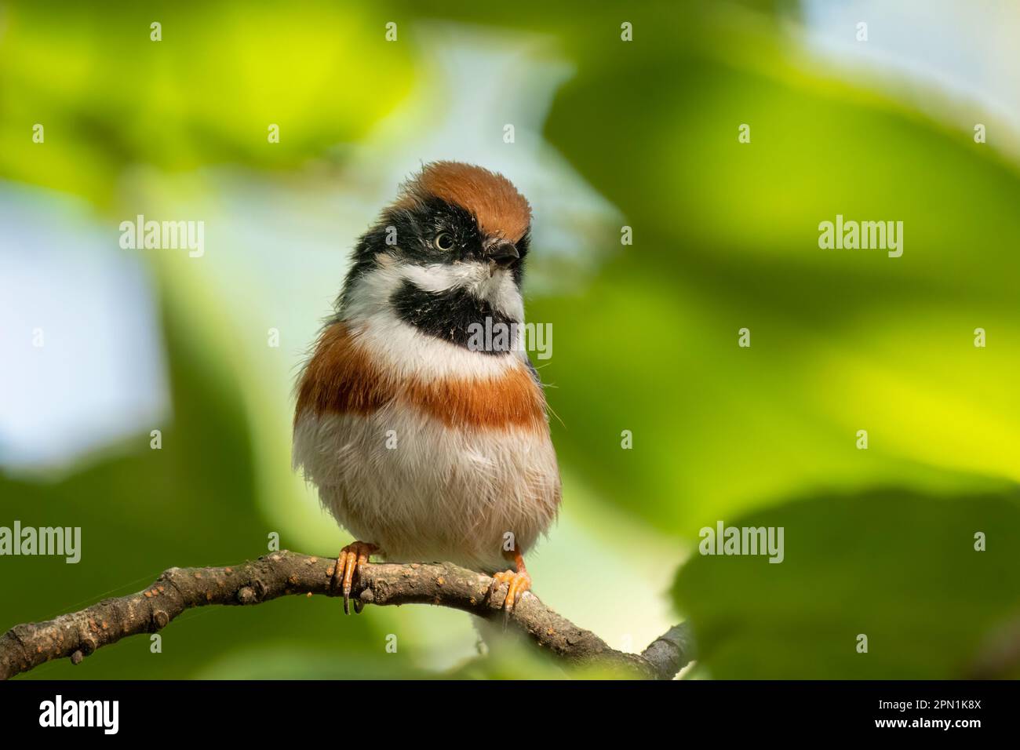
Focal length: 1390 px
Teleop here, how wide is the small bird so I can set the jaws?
3.8 cm

